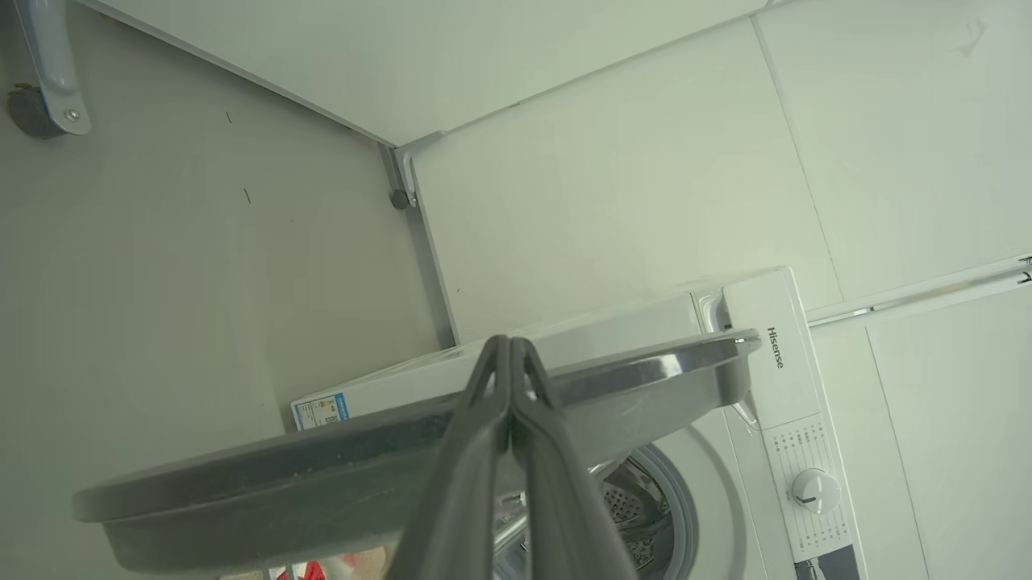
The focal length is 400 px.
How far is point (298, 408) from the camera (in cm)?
65.5
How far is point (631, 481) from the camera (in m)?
0.565
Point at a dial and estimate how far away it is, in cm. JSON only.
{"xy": [815, 486], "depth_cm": 46.1}
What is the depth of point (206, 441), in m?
0.555
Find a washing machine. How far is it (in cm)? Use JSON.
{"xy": [729, 494], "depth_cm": 50.6}
